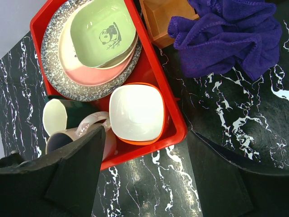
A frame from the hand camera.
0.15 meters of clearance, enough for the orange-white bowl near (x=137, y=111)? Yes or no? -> yes
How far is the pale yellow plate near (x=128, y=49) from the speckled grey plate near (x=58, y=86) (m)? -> 0.207 meters
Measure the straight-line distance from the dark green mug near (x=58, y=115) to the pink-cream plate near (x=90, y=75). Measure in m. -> 0.117 meters
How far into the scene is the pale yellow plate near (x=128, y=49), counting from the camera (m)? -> 0.346 meters
